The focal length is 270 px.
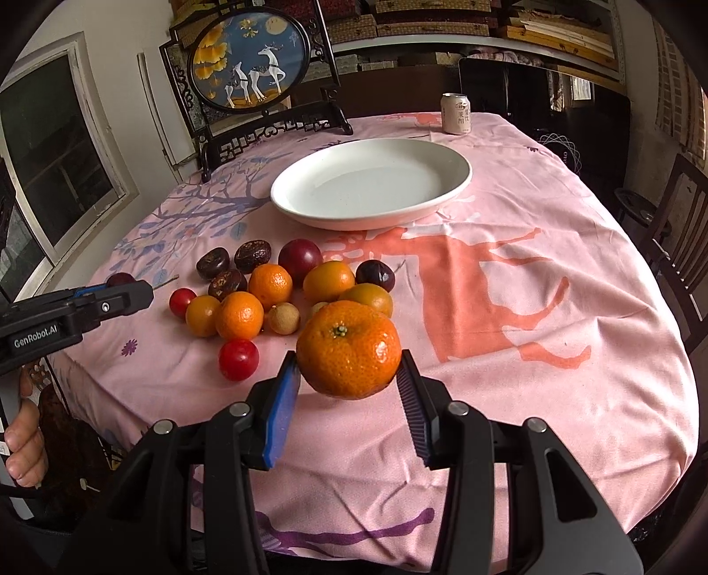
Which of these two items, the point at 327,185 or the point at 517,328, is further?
the point at 327,185

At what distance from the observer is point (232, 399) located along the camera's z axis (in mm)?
166

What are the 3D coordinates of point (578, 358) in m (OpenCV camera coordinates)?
(0.154, 0.047, 0.132)

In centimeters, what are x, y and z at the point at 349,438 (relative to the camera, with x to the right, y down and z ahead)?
(-0.1, 8.3, 13.4)

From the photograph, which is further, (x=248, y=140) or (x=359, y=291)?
(x=248, y=140)

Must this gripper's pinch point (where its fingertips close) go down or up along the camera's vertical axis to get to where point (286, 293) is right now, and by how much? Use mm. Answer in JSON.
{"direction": "up", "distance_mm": 33}

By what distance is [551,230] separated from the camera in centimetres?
22.6

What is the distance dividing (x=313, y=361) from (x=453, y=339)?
113 mm

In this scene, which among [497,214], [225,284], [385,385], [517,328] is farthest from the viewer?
[497,214]

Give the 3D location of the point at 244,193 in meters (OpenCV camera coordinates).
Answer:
(-0.184, -0.165, 0.427)

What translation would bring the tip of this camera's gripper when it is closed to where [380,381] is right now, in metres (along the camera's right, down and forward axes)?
(0.011, 0.000, -0.028)

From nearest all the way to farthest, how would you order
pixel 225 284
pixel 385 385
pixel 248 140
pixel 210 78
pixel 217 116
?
pixel 385 385
pixel 225 284
pixel 210 78
pixel 248 140
pixel 217 116

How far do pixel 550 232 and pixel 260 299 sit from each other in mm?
288

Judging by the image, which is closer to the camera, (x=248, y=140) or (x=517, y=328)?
(x=517, y=328)

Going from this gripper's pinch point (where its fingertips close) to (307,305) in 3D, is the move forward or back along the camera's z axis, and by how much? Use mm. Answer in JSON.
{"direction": "forward", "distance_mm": 90}

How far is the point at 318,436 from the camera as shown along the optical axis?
0.137m

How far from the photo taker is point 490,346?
0.164 metres

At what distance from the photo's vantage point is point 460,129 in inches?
18.50

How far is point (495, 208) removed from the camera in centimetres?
26.5

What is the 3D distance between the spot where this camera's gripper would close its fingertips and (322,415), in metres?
0.045

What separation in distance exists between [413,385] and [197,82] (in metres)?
0.751

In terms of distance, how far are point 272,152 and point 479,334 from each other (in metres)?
0.597

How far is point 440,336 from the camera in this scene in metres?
0.179

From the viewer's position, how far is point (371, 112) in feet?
3.641

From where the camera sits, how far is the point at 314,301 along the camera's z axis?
0.673 ft

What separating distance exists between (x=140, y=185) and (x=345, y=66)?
1.241 m

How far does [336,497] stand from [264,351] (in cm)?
12.0
